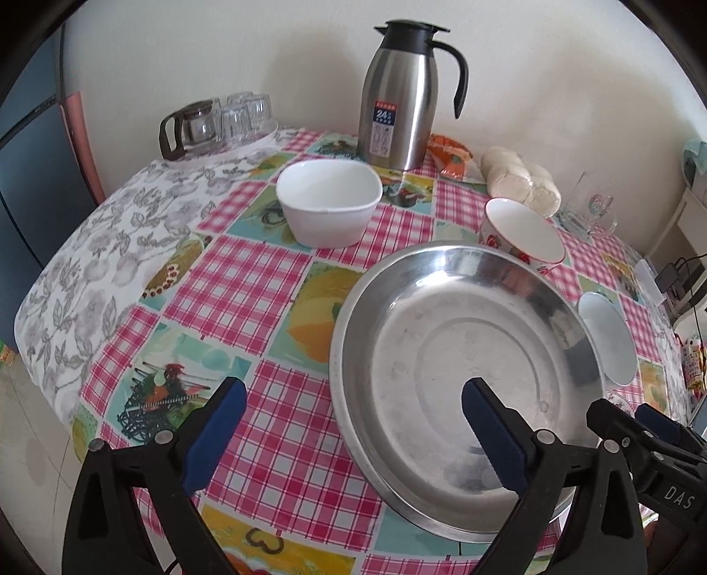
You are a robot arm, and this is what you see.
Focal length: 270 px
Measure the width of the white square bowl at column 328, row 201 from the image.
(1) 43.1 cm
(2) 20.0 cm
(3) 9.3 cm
(3)
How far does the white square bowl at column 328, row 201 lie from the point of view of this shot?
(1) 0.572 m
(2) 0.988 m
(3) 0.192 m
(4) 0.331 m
(4)
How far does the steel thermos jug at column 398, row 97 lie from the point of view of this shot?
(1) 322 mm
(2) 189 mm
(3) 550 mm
(1)
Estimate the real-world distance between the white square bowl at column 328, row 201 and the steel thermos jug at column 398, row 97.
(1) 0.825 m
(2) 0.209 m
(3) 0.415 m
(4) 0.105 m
(2)
